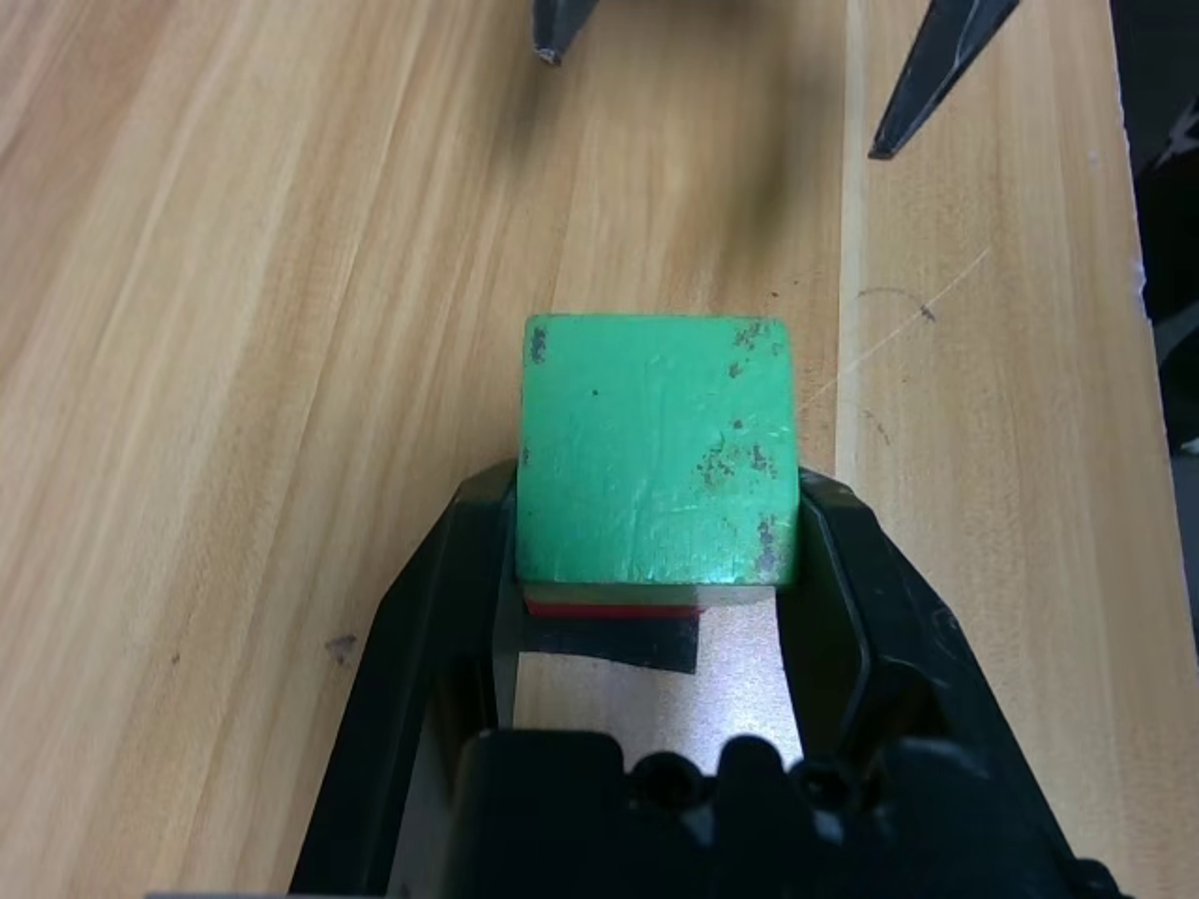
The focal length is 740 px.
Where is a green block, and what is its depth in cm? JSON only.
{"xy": [660, 441], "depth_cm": 10.2}
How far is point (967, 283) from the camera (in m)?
0.212
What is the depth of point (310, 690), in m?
0.168
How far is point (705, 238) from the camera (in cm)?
21.5
